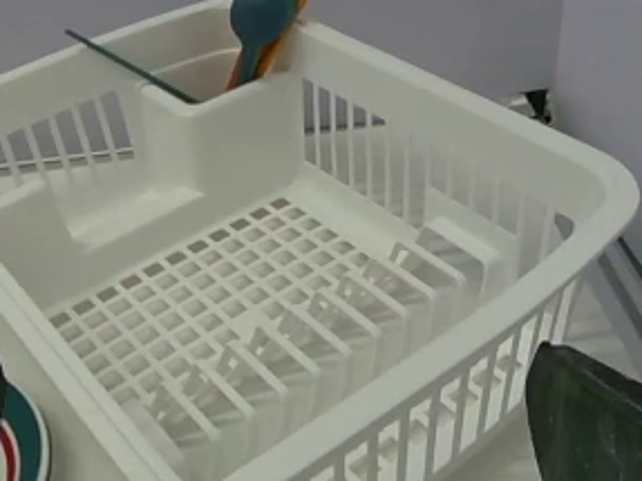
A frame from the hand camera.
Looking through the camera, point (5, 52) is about 0.754 metres away.
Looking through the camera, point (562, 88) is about 0.829 metres away.
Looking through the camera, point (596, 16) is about 0.732 metres away.
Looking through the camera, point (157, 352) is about 0.591 metres away.
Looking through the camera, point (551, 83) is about 0.849 metres away.
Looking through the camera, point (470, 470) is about 0.508 metres away.
